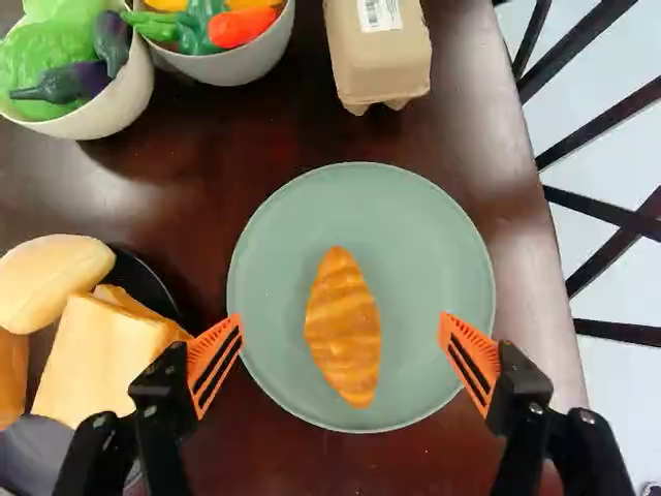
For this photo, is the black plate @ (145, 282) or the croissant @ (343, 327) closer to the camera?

croissant

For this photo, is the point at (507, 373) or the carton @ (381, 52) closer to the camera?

point at (507, 373)

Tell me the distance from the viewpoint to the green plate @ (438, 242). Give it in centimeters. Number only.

24.9

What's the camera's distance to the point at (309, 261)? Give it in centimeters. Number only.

25.0

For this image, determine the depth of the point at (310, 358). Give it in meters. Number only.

0.238

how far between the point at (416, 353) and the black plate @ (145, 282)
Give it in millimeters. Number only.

280

